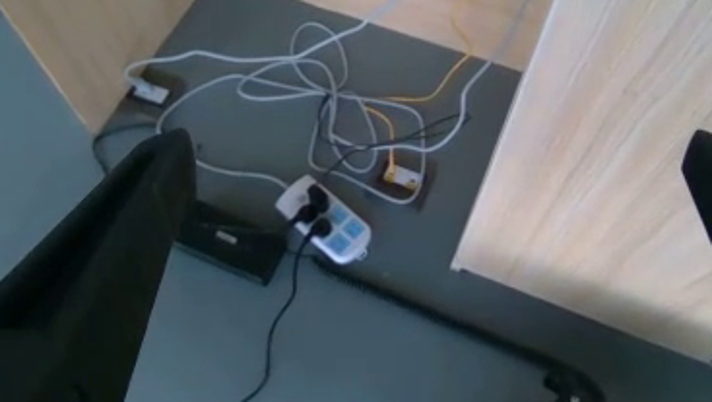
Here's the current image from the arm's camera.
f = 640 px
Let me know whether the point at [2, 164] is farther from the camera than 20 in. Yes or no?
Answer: yes
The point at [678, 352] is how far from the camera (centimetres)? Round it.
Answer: 99 cm
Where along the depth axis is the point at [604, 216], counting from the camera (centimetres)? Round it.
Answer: 74 cm
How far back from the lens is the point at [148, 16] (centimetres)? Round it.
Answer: 116 cm
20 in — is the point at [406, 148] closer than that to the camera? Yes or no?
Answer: no
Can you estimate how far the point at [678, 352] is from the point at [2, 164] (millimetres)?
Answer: 1151 mm
